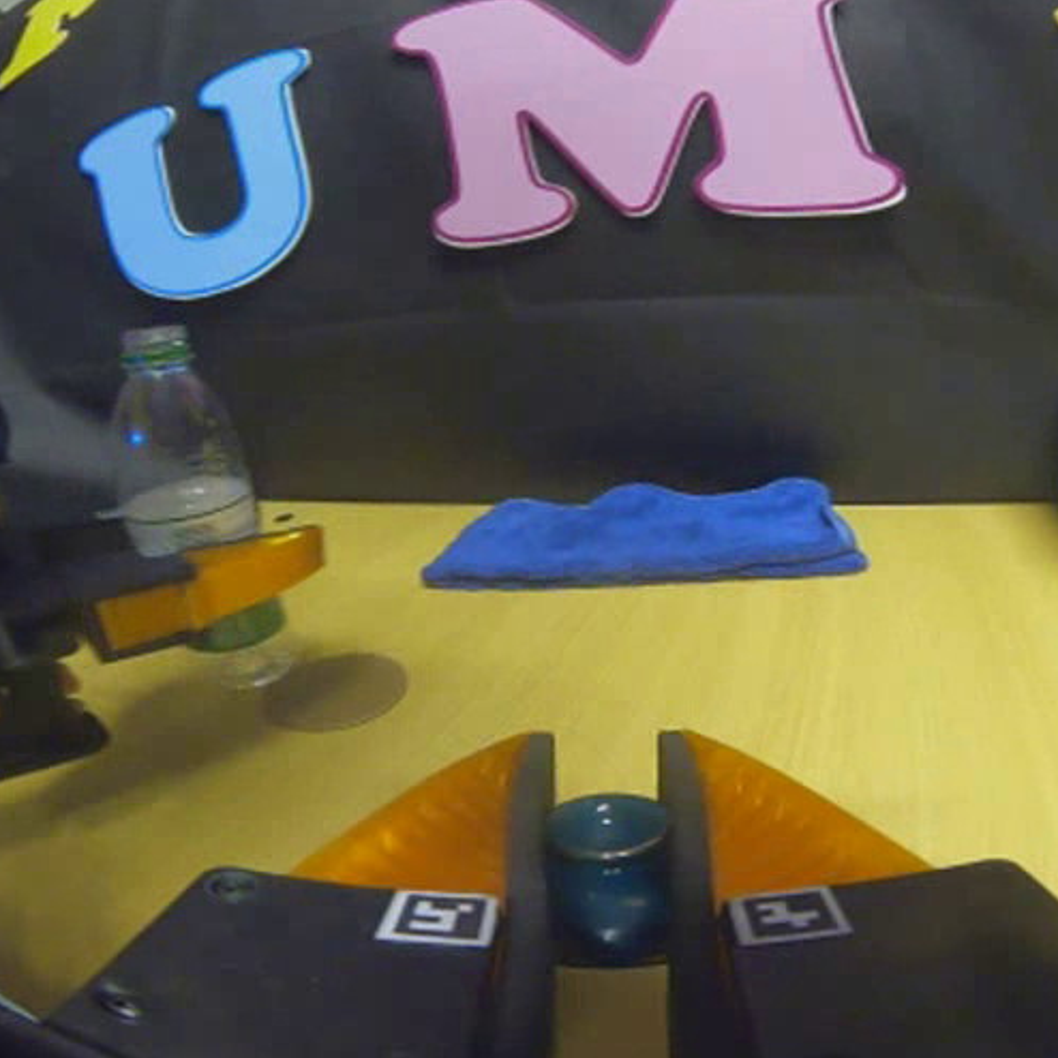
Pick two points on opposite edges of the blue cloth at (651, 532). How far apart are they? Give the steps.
Real span ~ 33.7 cm
Edges: (455, 541), (847, 525)
Apparent span = sqrt((847 - 455)**2 + (541 - 525)**2) = 392 px
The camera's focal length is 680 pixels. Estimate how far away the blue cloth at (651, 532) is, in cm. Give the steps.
Depth = focal length * real span / apparent span = 680 * 33.7 / 392 = 58.5 cm
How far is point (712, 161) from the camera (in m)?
0.466
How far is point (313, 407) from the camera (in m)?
0.662
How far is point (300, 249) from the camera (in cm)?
57.0
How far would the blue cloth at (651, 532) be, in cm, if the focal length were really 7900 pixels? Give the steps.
Depth = focal length * real span / apparent span = 7900 * 33.7 / 392 = 679.2 cm
